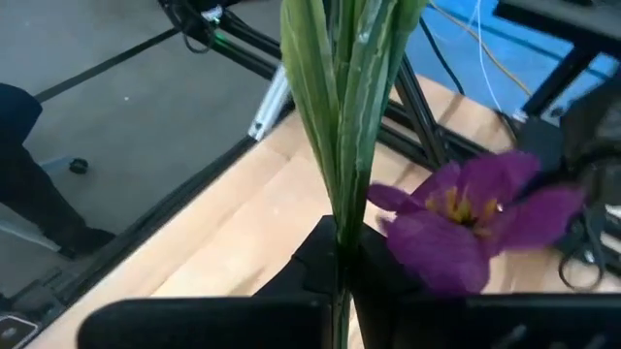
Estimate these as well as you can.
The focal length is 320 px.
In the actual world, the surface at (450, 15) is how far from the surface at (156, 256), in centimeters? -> roughly 259.8 centimeters
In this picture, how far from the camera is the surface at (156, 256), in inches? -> Approximately 13.2 inches.
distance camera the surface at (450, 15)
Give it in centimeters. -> Depth: 229.0 centimeters.
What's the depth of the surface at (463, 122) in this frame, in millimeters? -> I'd estimate 488 millimeters.
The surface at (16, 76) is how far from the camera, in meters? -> 1.647 meters, roughly.
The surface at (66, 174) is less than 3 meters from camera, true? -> yes
